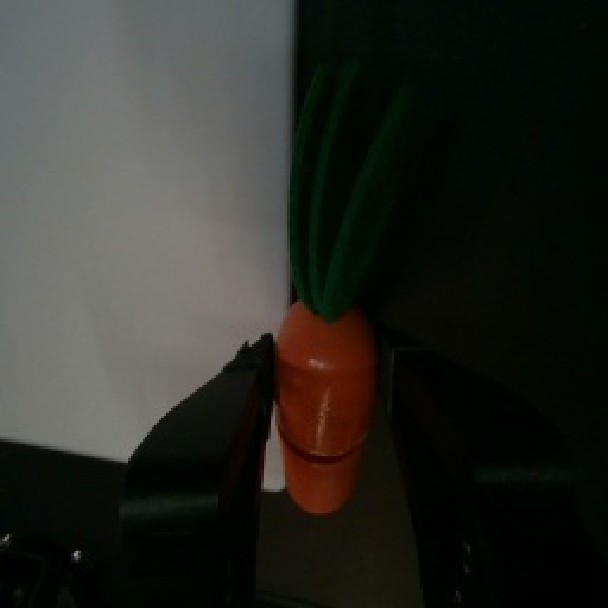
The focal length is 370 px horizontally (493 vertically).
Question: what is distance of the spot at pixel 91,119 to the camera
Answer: Approx. 0.125 m

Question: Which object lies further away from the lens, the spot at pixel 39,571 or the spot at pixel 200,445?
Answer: The spot at pixel 39,571

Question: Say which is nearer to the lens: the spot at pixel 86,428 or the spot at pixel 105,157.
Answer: The spot at pixel 105,157

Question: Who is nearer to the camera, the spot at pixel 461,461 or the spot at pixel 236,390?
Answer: The spot at pixel 461,461

